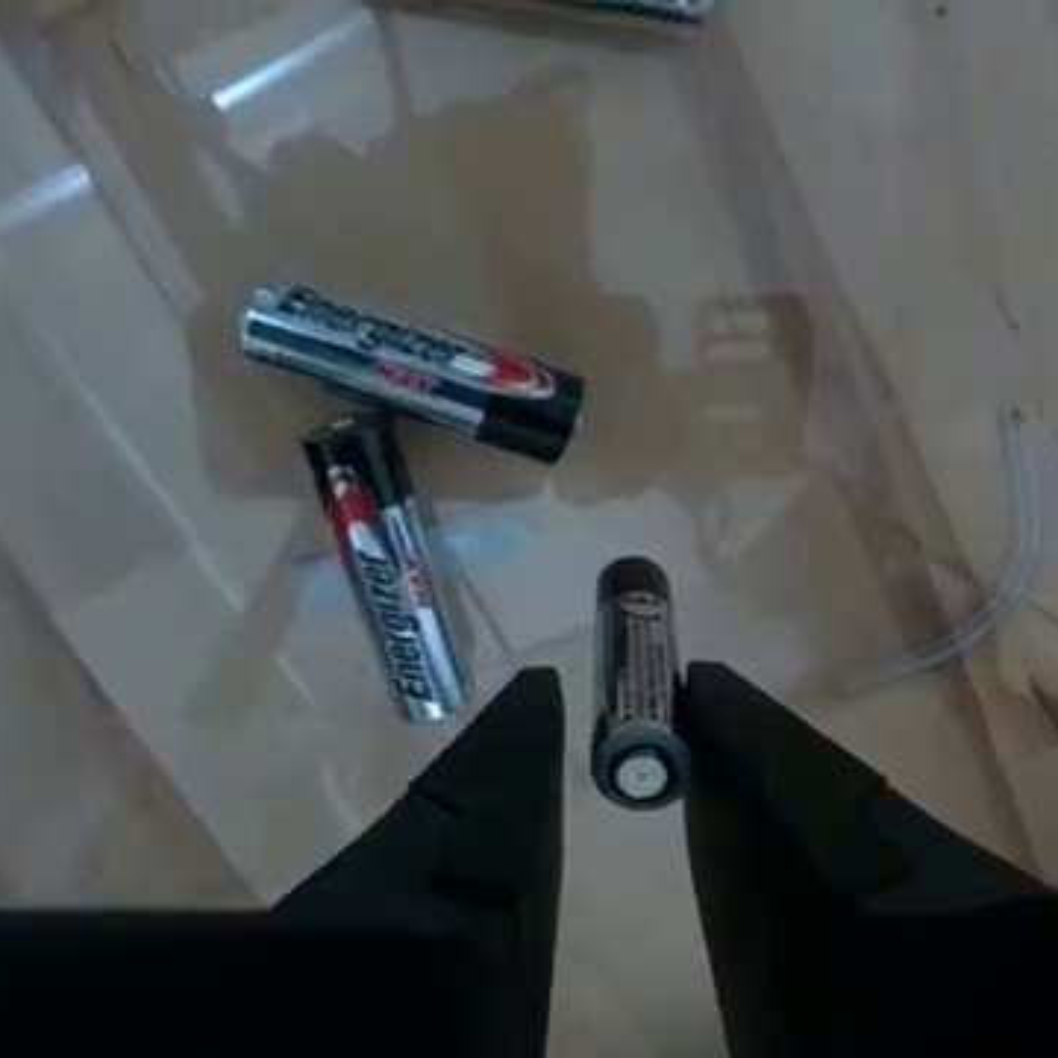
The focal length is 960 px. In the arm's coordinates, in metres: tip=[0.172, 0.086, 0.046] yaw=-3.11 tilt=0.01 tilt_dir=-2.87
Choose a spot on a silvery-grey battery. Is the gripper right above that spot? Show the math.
Silvery-grey battery: at (642, 762)
Where the gripper would land: (575, 538)
Offset right in the image ≈ 0.001 m
Offset up in the image ≈ 0.004 m
Image right, in the arm's axes = (cos(yaw), sin(yaw)) = (cos(-3.11), sin(-3.11)) = (-1.000, -0.032)
Image up, in the arm's axes = (-sin(yaw), cos(yaw)) = (0.032, -1.000)
Move = offset right × image right + offset up × image up = 0.001 × (-1.000, -0.032) + 0.004 × (0.032, -1.000) = (-0.001, -0.004) m
Goal = tip + move = (0.172, 0.086) + (-0.001, -0.004) = (0.171, 0.082) m
Length of the move = √((-0.001)² + (-0.004)²) = 0.004 m
Lined up (within 0.02 m)? 0.004 < 0.02, so yes
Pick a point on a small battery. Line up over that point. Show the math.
Small battery: at (407, 368)
Where the gripper would land: (575, 538)
Offset right in the image ≈ -0.025 m
Offset up in the image ≈ 0.031 m
Image right, in the arm's axes = (cos(yaw), sin(yaw)) = (cos(-3.11), sin(-3.11)) = (-1.000, -0.032)
Image up, in the arm's axes = (-sin(yaw), cos(yaw)) = (0.032, -1.000)
Move = offset right × image right + offset up × image up = -0.025 × (-1.000, -0.032) + 0.031 × (0.032, -1.000) = (0.026, -0.030) m
Goal = tip + move = (0.172, 0.086) + (0.026, -0.030) = (0.198, 0.056) m
Length of the move = √(0.026² + (-0.030)²) = 0.040 m
Lined up before the move (within 0.02 m)? 0.040 ≥ 0.02, so no
